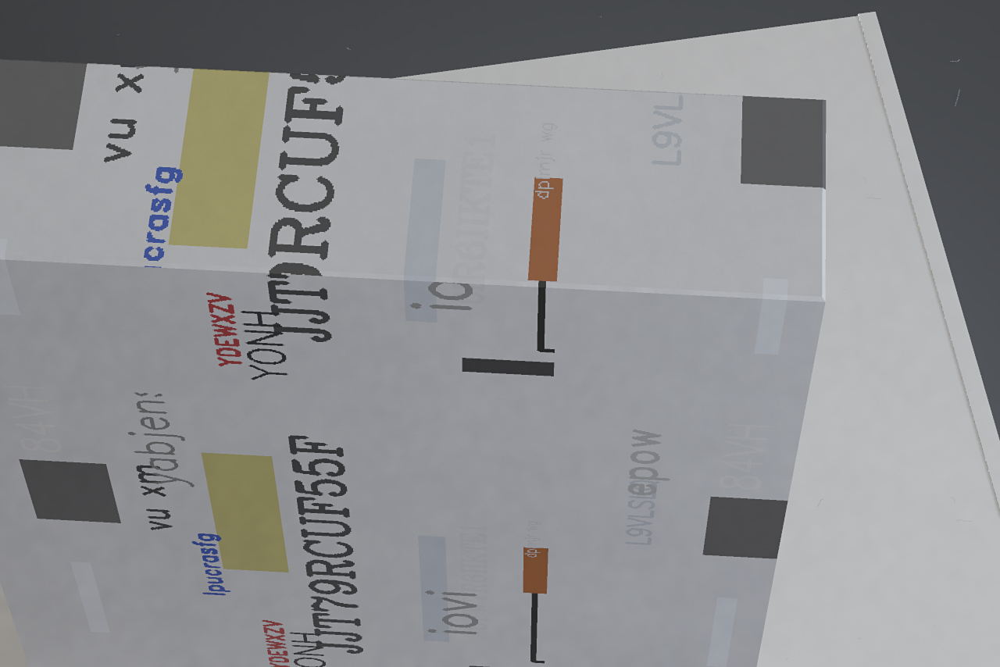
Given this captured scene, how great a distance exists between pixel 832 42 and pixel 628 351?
15.67 inches

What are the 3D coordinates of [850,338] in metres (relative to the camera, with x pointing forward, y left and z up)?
(0.936, -0.115, -0.002)

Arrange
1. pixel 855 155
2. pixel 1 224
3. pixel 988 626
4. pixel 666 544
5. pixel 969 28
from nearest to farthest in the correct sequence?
pixel 1 224
pixel 666 544
pixel 988 626
pixel 855 155
pixel 969 28

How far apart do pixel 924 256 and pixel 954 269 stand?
1.429 ft

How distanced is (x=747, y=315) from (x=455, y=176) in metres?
0.070

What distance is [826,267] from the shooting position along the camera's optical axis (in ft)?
3.117

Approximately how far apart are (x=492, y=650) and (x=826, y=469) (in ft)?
0.609

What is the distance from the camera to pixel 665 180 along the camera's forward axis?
61.6cm

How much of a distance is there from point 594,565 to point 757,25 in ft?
2.551

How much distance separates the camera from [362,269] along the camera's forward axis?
1.984 feet

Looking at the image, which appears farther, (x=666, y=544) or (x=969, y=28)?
(x=969, y=28)

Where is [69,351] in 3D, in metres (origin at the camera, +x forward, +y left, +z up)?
(0.640, 0.097, -0.004)

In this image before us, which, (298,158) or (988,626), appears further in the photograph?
(988,626)

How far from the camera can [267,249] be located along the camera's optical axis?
0.607 meters

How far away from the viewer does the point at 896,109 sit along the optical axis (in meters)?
0.982

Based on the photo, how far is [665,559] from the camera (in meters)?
0.711

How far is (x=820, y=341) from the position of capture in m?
0.936

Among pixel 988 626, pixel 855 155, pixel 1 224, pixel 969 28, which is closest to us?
pixel 1 224

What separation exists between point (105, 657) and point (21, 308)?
0.610 ft

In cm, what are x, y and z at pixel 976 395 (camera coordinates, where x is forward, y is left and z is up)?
(92.5, -15.5, -2.0)

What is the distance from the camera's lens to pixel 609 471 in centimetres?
67.3

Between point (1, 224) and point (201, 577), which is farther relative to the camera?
point (201, 577)

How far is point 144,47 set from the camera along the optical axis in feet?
4.754
